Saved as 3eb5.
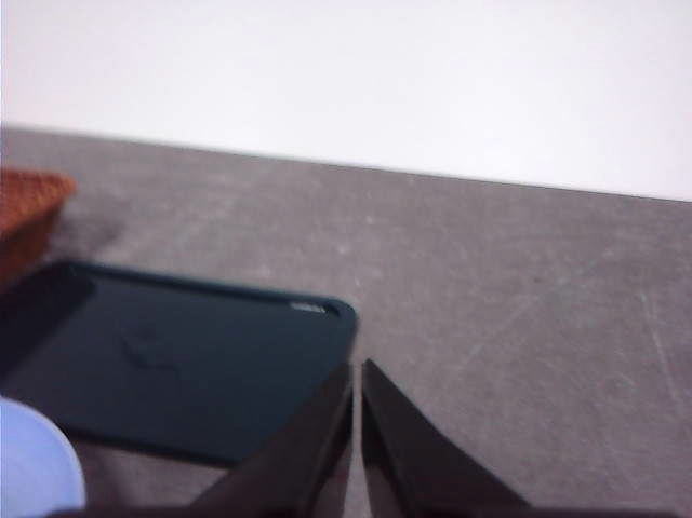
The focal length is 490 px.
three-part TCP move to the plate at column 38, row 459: Left: 15.8 cm, down: 11.0 cm, forward: 8.6 cm
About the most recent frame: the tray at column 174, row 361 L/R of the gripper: Left
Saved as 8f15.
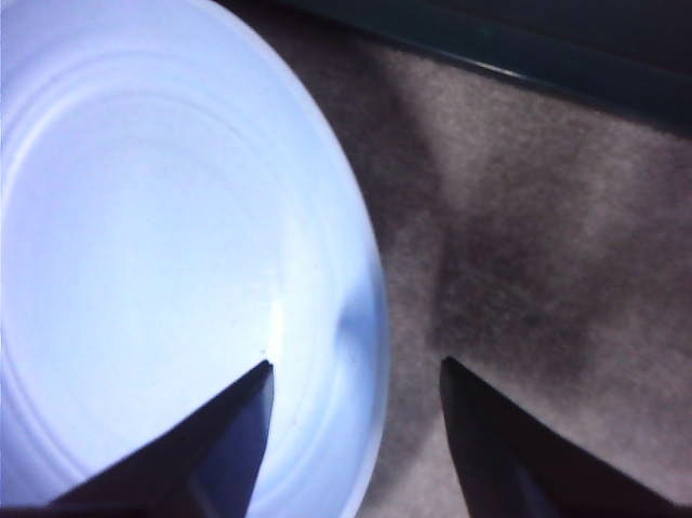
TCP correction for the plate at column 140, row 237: Left: 7.2 cm, up: 2.0 cm
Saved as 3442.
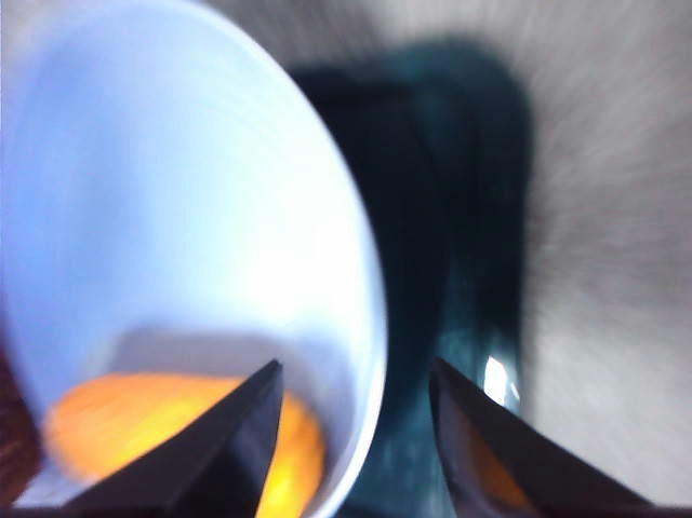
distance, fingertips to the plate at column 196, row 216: 10.1 cm
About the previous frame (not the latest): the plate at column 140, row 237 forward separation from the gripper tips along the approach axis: 4.9 cm
